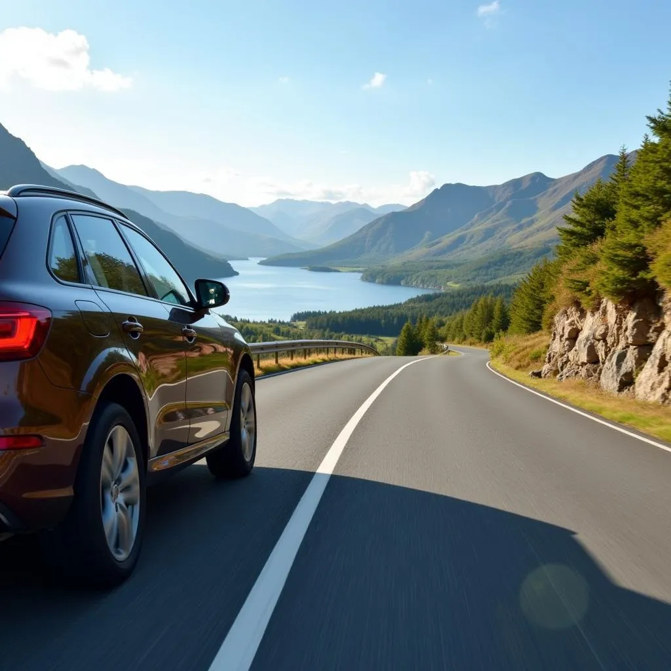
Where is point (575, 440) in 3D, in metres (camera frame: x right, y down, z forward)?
(3.11, 1.36, 9.59)

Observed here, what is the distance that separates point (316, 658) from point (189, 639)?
536 mm

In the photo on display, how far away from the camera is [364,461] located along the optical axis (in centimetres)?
734

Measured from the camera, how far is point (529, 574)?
155 inches

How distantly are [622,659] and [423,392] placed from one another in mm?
14085

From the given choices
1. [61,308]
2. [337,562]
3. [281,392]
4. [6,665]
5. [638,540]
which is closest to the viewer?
[6,665]

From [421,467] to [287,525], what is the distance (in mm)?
2610

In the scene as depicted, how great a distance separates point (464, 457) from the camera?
781 cm

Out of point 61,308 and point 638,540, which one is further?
point 638,540

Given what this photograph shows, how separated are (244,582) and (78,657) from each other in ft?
3.31

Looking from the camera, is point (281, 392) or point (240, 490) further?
point (281, 392)

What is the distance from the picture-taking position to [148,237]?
16.9 ft

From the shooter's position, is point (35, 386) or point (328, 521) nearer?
point (35, 386)

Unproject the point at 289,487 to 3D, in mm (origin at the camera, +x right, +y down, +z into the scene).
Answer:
(-367, 1228, 5957)

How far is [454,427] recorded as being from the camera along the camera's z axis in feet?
34.2

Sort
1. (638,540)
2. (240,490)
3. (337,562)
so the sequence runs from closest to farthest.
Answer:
(337,562) < (638,540) < (240,490)

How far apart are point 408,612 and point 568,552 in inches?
59.5

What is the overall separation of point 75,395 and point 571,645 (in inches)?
90.9

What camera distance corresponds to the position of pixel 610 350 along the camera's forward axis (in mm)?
23266

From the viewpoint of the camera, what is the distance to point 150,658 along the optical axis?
278cm

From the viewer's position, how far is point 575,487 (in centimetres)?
641

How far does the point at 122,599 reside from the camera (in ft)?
11.2

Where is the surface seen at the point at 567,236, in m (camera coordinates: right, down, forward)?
(13.54, -5.77, 43.22)
